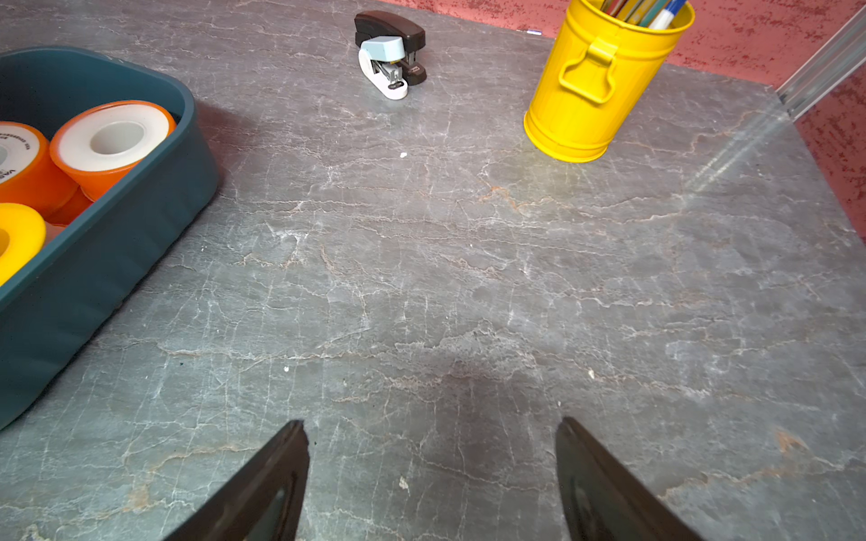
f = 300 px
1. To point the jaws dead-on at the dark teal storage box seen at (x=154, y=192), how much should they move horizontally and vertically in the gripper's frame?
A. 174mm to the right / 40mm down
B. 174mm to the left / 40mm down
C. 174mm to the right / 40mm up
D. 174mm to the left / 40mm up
D
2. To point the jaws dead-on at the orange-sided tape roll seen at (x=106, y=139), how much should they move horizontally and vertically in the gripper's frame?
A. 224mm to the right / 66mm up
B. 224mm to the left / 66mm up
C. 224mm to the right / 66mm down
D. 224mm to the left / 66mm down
B
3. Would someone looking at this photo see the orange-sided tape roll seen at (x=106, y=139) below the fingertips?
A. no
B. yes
A
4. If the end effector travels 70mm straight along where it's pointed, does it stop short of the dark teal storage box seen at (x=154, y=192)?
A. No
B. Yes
B
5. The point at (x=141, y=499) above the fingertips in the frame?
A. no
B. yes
A
